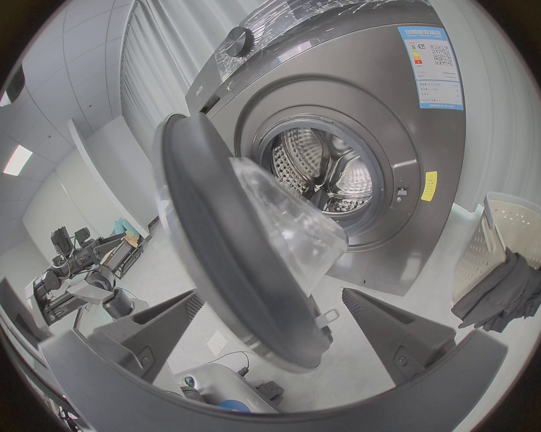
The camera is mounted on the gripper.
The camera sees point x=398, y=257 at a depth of 28.3 cm.
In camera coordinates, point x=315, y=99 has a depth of 18.8 cm.
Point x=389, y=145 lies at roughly 16.9 cm from the camera.
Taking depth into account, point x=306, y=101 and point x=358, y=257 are 40.9 cm apart.
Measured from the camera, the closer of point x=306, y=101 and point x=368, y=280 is point x=306, y=101.
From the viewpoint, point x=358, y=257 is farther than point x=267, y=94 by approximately 16.1 cm.
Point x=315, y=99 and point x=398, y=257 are 38.7 cm apart.
